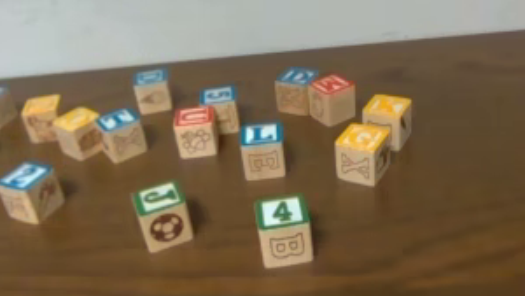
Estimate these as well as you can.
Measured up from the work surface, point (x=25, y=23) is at 0.06 metres.
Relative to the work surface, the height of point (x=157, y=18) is 0.05 metres.
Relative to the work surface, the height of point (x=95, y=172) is 0.00 metres.
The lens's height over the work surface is 0.24 metres.
